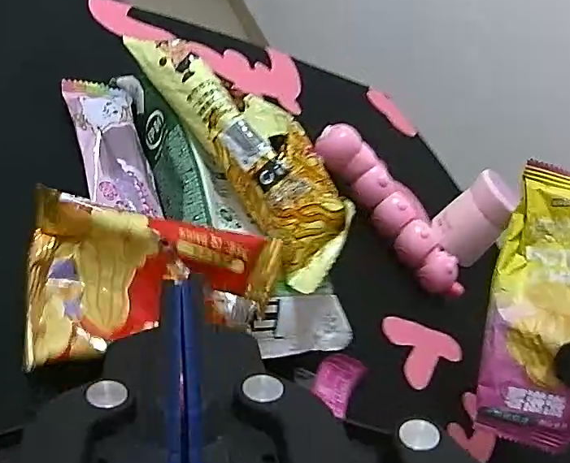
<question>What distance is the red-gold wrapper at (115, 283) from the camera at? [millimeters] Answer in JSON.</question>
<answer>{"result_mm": 150}</answer>
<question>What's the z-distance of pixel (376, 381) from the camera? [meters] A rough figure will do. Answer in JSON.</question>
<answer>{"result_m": 0.25}</answer>
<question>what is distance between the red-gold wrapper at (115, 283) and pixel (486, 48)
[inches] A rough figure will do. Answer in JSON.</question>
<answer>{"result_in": 37}</answer>
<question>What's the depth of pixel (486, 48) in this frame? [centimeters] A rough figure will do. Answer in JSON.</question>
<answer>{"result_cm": 89}</answer>
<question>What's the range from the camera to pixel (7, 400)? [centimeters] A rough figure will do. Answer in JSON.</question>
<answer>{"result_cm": 13}</answer>
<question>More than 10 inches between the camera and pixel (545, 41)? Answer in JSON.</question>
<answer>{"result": true}</answer>
